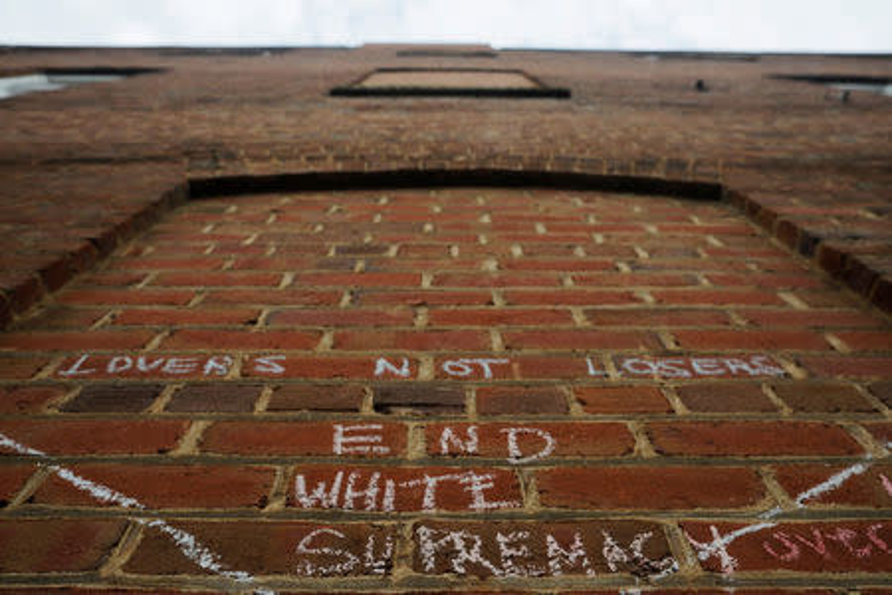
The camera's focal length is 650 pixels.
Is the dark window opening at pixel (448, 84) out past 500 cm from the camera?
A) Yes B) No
B) No
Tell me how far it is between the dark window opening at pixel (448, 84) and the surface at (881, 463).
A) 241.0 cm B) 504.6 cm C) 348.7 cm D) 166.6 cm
A) 241.0 cm
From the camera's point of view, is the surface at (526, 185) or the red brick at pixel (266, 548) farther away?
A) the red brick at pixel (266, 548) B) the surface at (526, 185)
B) the surface at (526, 185)
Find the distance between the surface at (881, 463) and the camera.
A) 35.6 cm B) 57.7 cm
B) 57.7 cm
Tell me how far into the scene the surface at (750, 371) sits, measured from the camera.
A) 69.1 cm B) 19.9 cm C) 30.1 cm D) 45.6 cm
A) 69.1 cm
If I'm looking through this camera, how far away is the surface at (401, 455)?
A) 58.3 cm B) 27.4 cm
A) 58.3 cm
